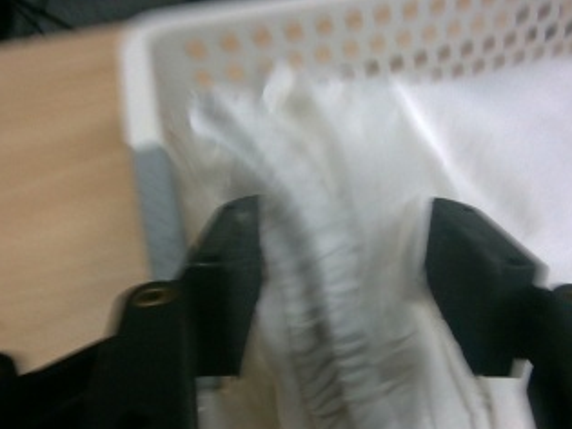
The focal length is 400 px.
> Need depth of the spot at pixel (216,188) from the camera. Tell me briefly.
I'd estimate 21.2 cm.
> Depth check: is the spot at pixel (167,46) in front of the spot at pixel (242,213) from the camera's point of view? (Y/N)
N
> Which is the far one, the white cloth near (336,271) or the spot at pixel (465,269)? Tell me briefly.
My answer is the white cloth near (336,271).
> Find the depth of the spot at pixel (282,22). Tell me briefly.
Estimated at 17.7 cm.
